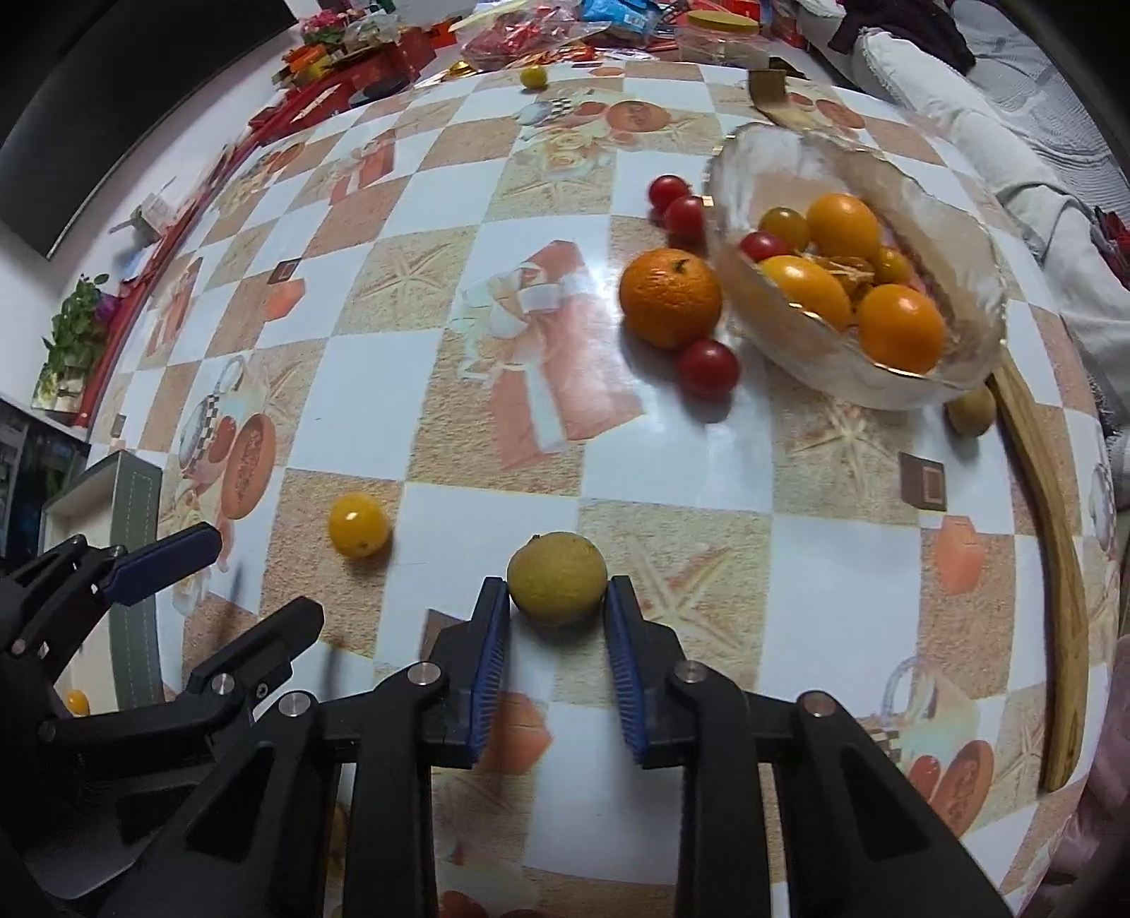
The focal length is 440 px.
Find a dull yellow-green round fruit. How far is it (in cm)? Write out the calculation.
Position in the image: (558, 575)
Opposite edges: (509, 589), (606, 567)
Size in the image = sqrt((606 - 509)**2 + (589 - 567)**2) = 99 px
Real size ~ 2.7 cm
Depth = focal length * real size / size in the image = 440 * 2.7 / 99 = 12.0 cm
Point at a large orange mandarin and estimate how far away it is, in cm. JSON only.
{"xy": [669, 291], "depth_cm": 12.4}
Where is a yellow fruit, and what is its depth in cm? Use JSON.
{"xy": [798, 278], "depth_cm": 11.0}
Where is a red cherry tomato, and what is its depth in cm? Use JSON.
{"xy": [708, 368], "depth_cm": 12.8}
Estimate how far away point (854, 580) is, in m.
0.114
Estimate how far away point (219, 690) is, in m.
0.076
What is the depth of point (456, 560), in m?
0.140
